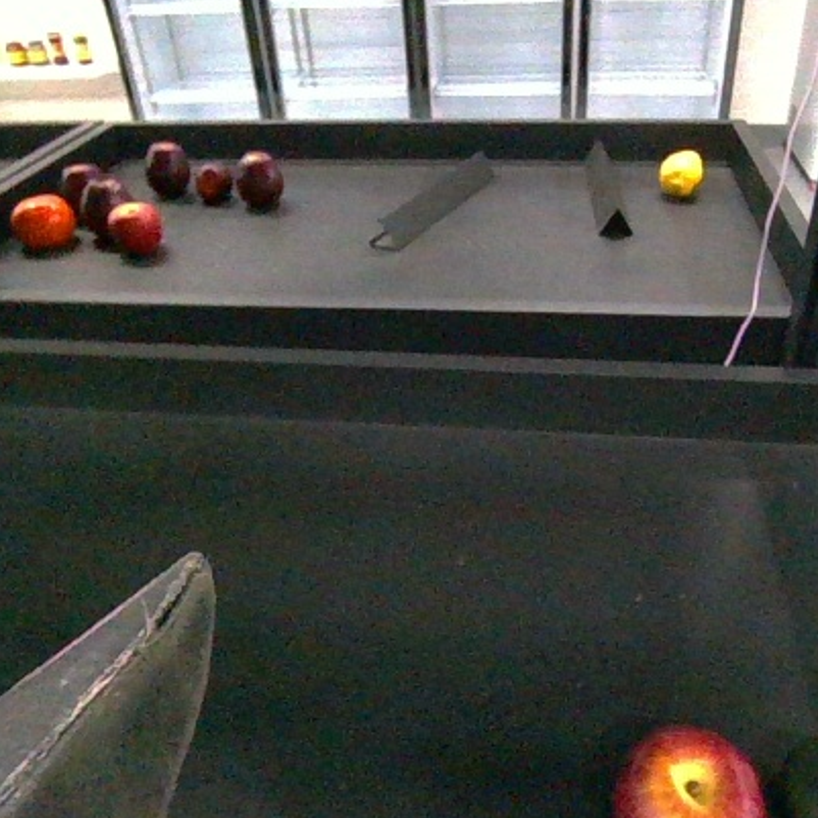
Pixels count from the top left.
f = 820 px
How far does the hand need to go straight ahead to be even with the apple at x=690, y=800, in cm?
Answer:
18.8 cm
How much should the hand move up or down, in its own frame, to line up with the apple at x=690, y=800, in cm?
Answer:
down 32.0 cm
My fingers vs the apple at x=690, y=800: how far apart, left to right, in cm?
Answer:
right 10.2 cm
